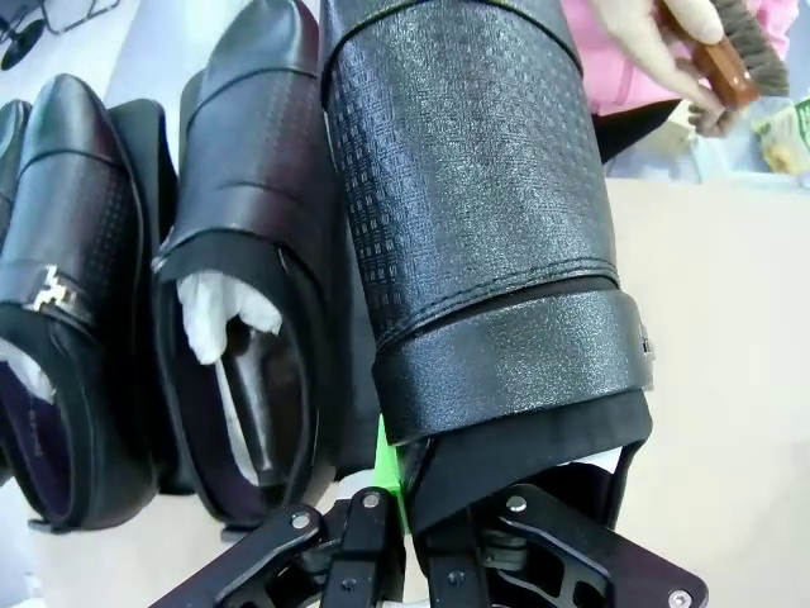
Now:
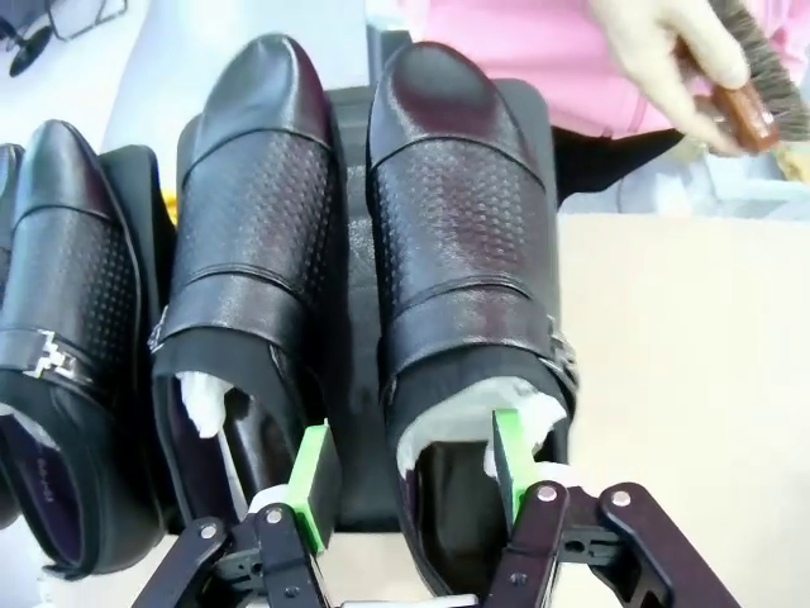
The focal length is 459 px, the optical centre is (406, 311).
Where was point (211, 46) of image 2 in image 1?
[203, 38]
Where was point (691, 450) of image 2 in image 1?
[689, 410]
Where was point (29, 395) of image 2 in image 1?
[27, 330]
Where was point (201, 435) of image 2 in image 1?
[201, 361]
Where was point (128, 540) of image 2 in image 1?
[119, 494]
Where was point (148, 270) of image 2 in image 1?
[151, 214]
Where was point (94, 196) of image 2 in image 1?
[101, 142]
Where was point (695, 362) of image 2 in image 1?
[690, 323]
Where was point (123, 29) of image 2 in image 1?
[114, 24]
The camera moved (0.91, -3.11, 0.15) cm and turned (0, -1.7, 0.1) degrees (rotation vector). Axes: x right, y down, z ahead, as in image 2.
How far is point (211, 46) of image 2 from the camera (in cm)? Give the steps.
Match in image 1: (203, 38)
Lens distortion: too large to triangulate
Estimated depth ≈ 150.5 cm
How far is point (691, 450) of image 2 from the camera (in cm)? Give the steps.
Match in image 1: (689, 410)
Lens distortion: too large to triangulate
Estimated depth ≈ 29.9 cm
